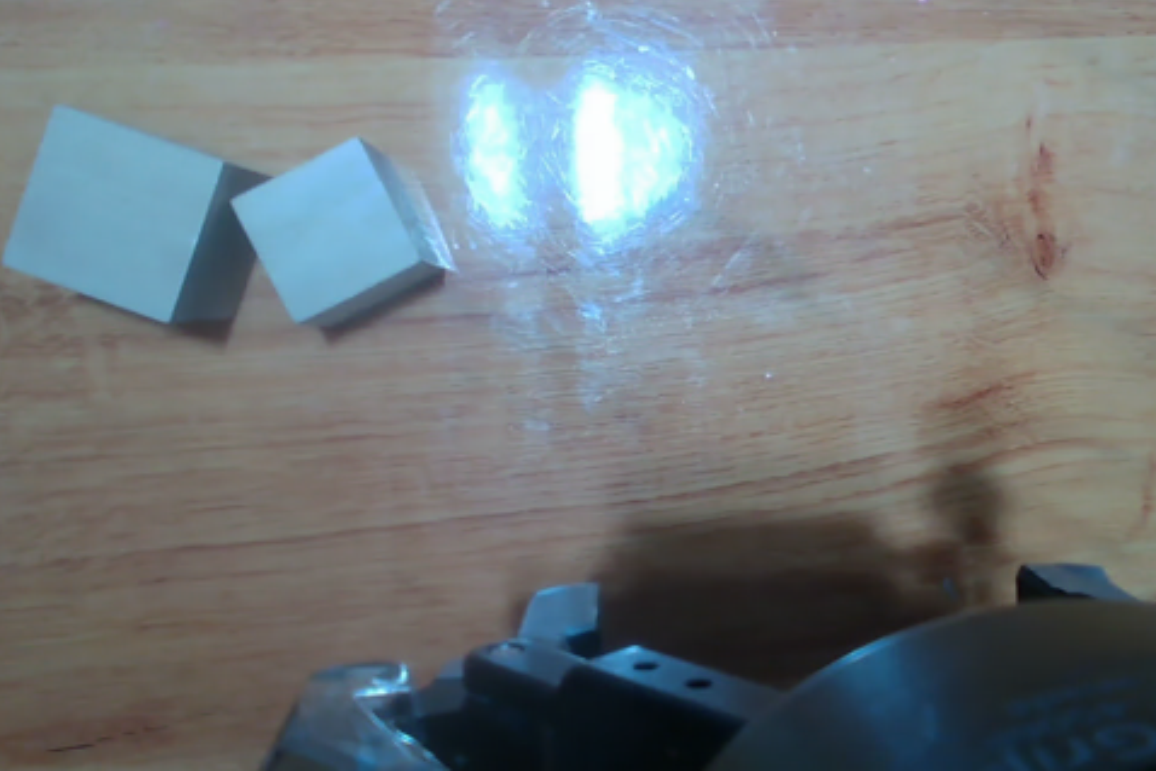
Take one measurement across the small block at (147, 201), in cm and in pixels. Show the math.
Actual size ≈ 5.8 cm
Edges: (113, 302), (168, 140)
Size in the image = sqrt((168 - 113)^2 + (302 - 140)^2) = 171 px
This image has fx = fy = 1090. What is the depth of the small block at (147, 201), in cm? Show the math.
Distance = focal length * actual size / size in the image = 1090 * 5.8 / 171 = 37.0 cm
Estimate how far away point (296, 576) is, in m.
0.430
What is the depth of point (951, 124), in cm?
42.4
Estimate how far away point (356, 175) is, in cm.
37.8
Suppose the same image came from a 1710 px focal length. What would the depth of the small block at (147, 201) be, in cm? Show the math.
Distance = focal length * actual size / size in the image = 1710 * 5.8 / 171 = 58.0 cm
